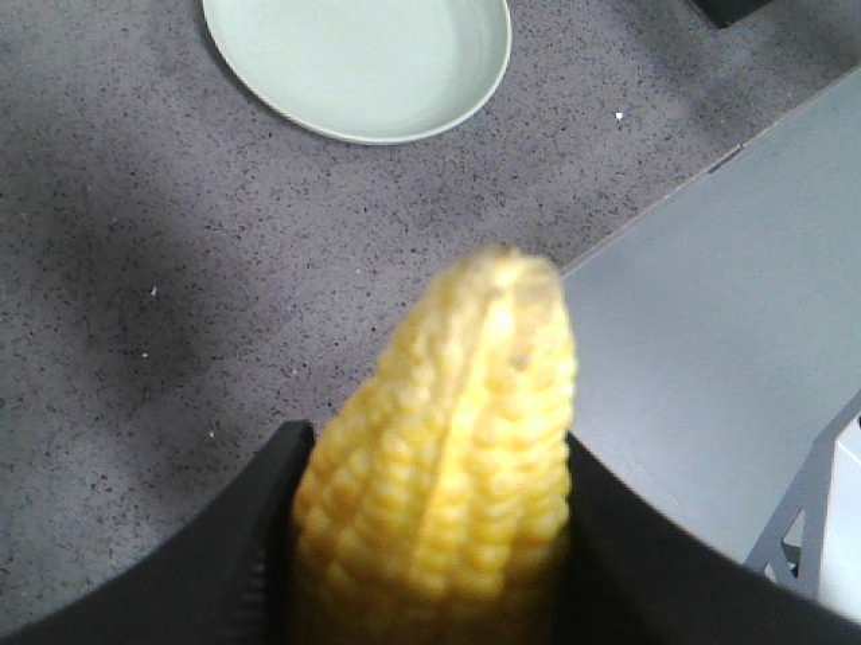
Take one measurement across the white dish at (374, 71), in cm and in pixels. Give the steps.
Real span: about 17.0 cm
Edge pixels: (234, 71), (503, 71)
Span in pixels = 503 - 234 = 269 px
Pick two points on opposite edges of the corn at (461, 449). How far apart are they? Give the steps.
Real span: about 3.5 cm
Edge pixels: (319, 441), (565, 456)
Span in pixels = sqrt((565 - 319)^2 + (456 - 441)^2) = 246 px
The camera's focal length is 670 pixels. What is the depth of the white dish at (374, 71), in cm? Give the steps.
Distance from the camera = focal length * real span / span in pixels = 670 * 17.0 / 269 = 42.3 cm
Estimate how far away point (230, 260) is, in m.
0.381
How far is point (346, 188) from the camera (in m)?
0.413
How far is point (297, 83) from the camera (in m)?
0.421
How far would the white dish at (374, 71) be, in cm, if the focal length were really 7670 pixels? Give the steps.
Distance from the camera = focal length * real span / span in pixels = 7670 * 17.0 / 269 = 484.7 cm
